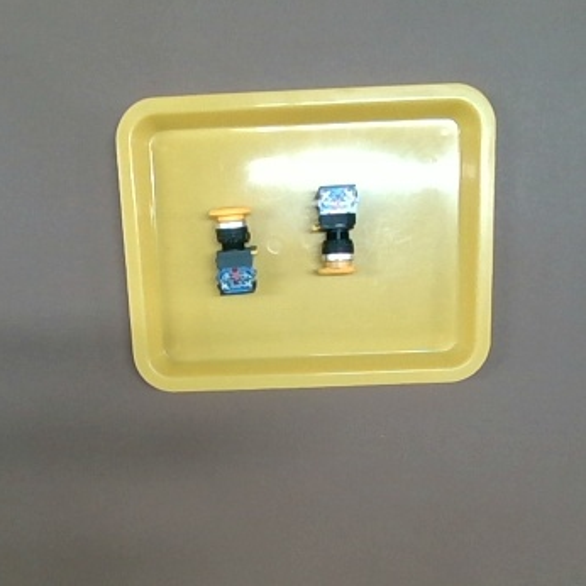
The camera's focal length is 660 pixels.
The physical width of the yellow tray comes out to 0.333 metres.
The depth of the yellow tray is 0.630 metres.
